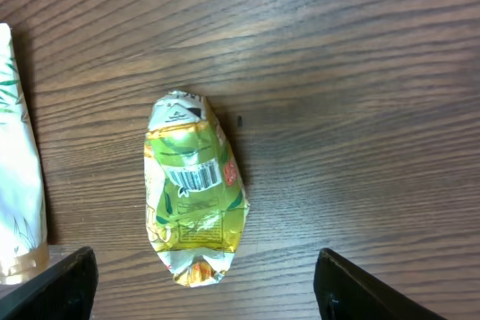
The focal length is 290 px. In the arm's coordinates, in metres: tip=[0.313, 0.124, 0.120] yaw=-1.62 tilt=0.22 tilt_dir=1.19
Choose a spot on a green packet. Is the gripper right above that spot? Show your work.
Green packet: at (198, 203)
Spot straight below the gripper: (237, 159)
Error right in the picture ≈ -0.021 m
Error up in the picture ≈ -0.021 m
Picture right, in the arm's axes = (cos(yaw), sin(yaw)) = (cos(-1.62), sin(-1.62)) = (-0.049, -0.999)
Picture up, in the arm's axes = (-sin(yaw), cos(yaw)) = (0.999, -0.049)
Move = error right * picture right + error up * picture up = -0.021 * (-0.049, -0.999) + (-0.021) * (0.999, -0.049) = (-0.020, 0.022) m
Target = tip + move = (0.313, 0.124) + (-0.020, 0.022) = (0.293, 0.146) m
Distance to move = sqrt((-0.020)^2 + 0.022^2) = 0.030 m
Lined up (within 0.02 m)? 0.030 >= 0.02, so no
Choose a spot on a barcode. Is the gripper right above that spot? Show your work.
Barcode: at (195, 177)
Spot straight below the gripper: (237, 159)
Error right in the picture ≈ -0.022 m
Error up in the picture ≈ -0.004 m
Picture right, in the arm's axes = (cos(yaw), sin(yaw)) = (cos(-1.62), sin(-1.62)) = (-0.049, -0.999)
Picture up, in the arm's axes = (-sin(yaw), cos(yaw)) = (0.999, -0.049)
Move = error right * picture right + error up * picture up = -0.022 * (-0.049, -0.999) + (-0.004) * (0.999, -0.049) = (-0.003, 0.022) m
Target = tip + move = (0.313, 0.124) + (-0.003, 0.022) = (0.310, 0.146) m
Distance to move = sqrt((-0.003)^2 + 0.022^2) = 0.022 m
Lined up (within 0.02 m)? 0.022 >= 0.02, so no
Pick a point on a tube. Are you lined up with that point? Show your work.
Tube: at (3, 171)
Spot straight below the gripper: (237, 159)
Error right in the picture ≈ -0.186 m
Error up in the picture ≈ -0.026 m
Picture right, in the arm's axes = (cos(yaw), sin(yaw)) = (cos(-1.62), sin(-1.62)) = (-0.049, -0.999)
Picture up, in the arm's axes = (-sin(yaw), cos(yaw)) = (0.999, -0.049)
Move = error right * picture right + error up * picture up = -0.186 * (-0.049, -0.999) + (-0.026) * (0.999, -0.049) = (-0.017, 0.187) m
Target = tip + move = (0.313, 0.124) + (-0.017, 0.187) = (0.296, 0.311) m
Distance to move = sqrt((-0.017)^2 + 0.187^2) = 0.188 m
Lined up (within 0.02 m)? 0.188 >= 0.02, so no
